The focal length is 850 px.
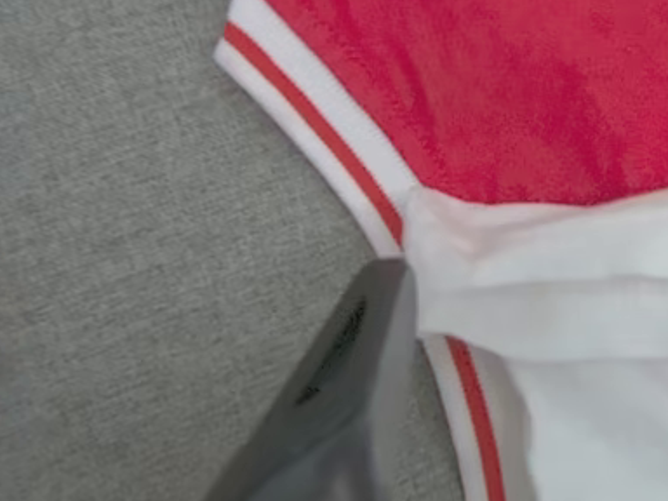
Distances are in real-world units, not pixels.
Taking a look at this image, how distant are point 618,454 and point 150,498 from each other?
88 millimetres

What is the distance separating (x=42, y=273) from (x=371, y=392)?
0.106 meters

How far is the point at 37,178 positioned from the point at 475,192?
0.082m

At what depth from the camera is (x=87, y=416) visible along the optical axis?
17.6 centimetres

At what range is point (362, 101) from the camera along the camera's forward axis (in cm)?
17.4

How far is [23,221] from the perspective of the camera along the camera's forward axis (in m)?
0.180

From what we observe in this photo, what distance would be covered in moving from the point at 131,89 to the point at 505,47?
0.241 ft

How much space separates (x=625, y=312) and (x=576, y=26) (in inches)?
2.52

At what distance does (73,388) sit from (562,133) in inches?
4.13

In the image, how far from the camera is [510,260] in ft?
0.485

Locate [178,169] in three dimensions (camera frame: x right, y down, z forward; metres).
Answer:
(-0.029, -0.016, 0.179)

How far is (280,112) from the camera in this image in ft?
0.568

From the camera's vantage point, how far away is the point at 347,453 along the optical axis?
83 mm

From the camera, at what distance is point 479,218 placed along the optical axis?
16.5 centimetres

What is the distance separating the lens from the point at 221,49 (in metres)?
0.172

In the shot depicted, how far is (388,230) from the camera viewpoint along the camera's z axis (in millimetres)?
174

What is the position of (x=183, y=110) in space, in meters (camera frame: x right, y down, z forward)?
(-0.028, -0.028, 0.181)

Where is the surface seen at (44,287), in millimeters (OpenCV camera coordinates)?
(-52, 7, 178)
